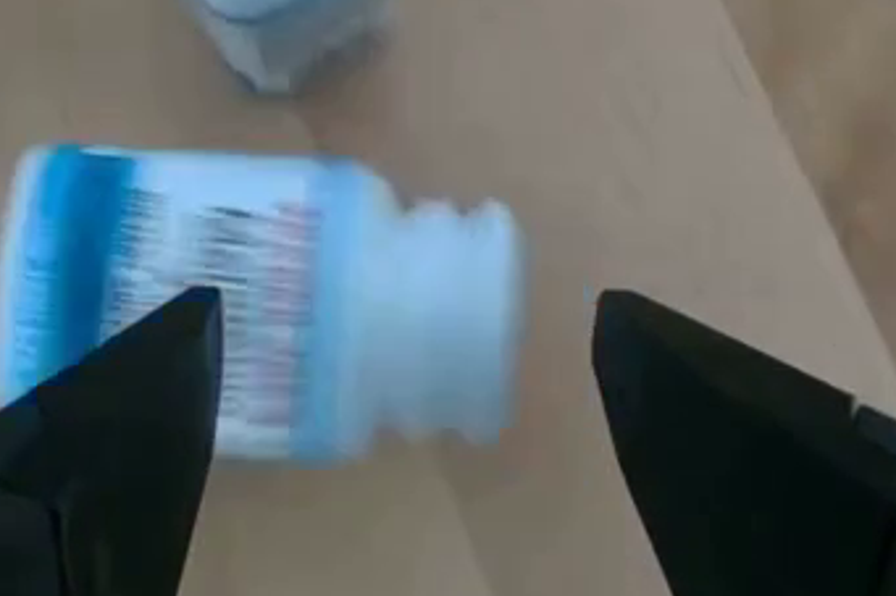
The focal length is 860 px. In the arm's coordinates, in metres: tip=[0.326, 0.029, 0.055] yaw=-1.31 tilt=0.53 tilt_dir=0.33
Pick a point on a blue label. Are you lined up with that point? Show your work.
Blue label: at (253, 332)
Where the gripper would land: (406, 332)
Gap right in the image ≈ -0.022 m
Gap up in the image ≈ 0.001 m
Image right, in the arm's axes = (cos(yaw), sin(yaw)) = (cos(-1.31), sin(-1.31)) = (0.258, -0.966)
Image up, in the arm's axes = (-sin(yaw), cos(yaw)) = (0.966, 0.258)
Move = gap right × image right + gap up × image up = -0.022 × (0.258, -0.966) + 0.001 × (0.966, 0.258) = (-0.005, 0.022) m
Target = tip + move = (0.326, 0.029) + (-0.005, 0.022) = (0.321, 0.051) m
Length of the move = √((-0.005)² + 0.022²) = 0.023 m
Lined up (within 0.02 m)? 0.023 ≥ 0.02, so no
